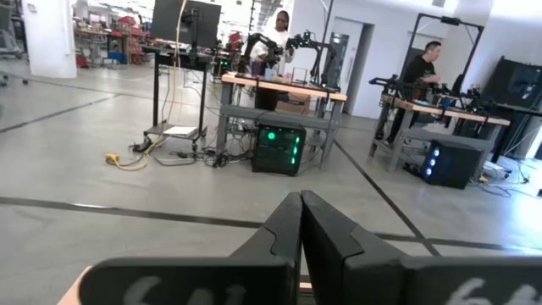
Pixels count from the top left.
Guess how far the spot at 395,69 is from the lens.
5.51 meters.
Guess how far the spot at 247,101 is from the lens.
3.18 meters.
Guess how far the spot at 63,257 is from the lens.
1.33 meters.
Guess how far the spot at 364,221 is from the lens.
2.10 meters.
